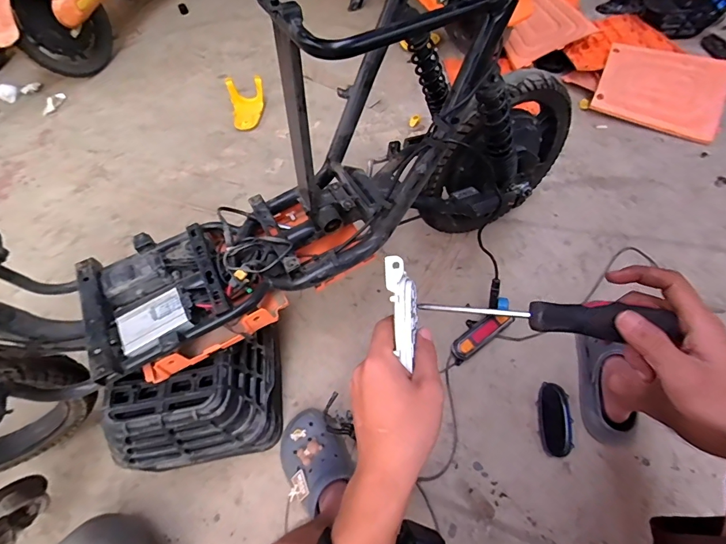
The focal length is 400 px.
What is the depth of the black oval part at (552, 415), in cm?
77.8
